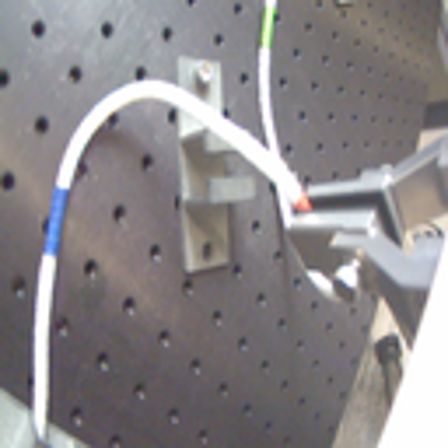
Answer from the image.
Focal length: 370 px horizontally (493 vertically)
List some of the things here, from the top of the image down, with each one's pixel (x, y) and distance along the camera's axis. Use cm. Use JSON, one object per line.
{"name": "metal bracket", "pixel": [208, 190], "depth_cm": 17.4}
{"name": "black perforated board", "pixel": [145, 355], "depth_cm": 18.2}

